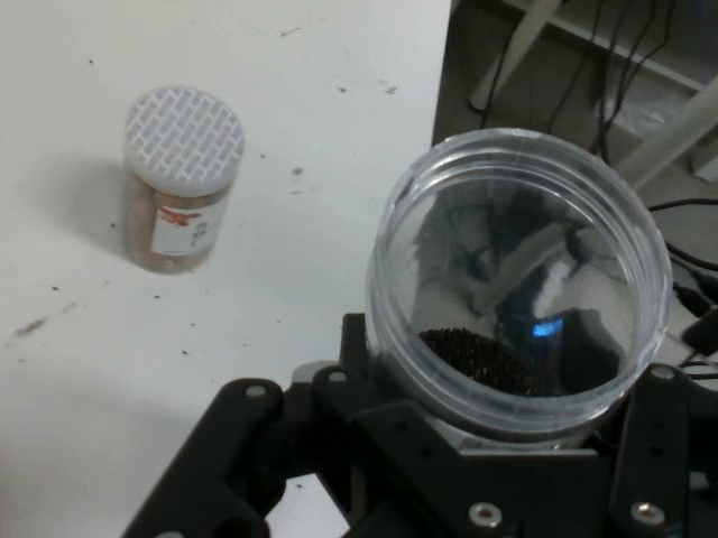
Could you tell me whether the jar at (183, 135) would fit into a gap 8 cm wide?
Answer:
Yep.
